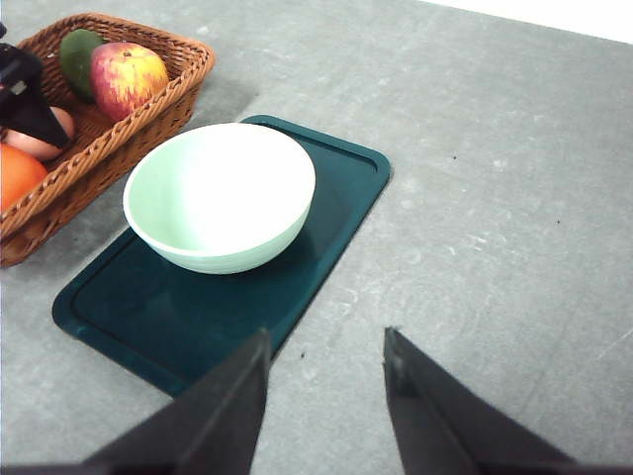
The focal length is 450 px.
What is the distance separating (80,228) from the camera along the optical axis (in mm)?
376

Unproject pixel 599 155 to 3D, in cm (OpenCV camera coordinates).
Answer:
(25.8, -7.6, 42.3)

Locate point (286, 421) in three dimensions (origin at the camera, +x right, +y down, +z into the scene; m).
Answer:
(-0.024, 0.114, 0.276)

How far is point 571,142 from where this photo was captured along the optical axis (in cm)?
43.5

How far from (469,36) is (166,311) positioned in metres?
0.490

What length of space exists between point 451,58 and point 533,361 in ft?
1.231

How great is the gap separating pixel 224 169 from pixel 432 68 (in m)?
0.294

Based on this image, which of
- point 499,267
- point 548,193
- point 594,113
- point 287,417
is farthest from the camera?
point 594,113

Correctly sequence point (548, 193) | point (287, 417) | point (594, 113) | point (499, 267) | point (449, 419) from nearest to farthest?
point (449, 419) → point (287, 417) → point (499, 267) → point (548, 193) → point (594, 113)

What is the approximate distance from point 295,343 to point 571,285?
0.683ft

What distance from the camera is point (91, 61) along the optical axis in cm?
40.9

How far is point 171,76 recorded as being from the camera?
467 mm

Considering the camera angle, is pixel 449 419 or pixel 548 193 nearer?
pixel 449 419

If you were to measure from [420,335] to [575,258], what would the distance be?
143 mm

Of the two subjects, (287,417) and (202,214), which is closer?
(287,417)

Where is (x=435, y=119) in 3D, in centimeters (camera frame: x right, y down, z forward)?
(11.4, -12.1, 46.1)

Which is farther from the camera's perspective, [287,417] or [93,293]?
[93,293]

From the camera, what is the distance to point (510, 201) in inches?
15.28

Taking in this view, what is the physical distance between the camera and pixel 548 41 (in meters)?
0.555

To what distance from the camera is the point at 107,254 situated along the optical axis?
0.350 m

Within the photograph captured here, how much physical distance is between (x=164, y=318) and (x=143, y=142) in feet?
0.589

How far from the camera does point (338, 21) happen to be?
59.5cm

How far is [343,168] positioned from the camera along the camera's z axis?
41.2cm
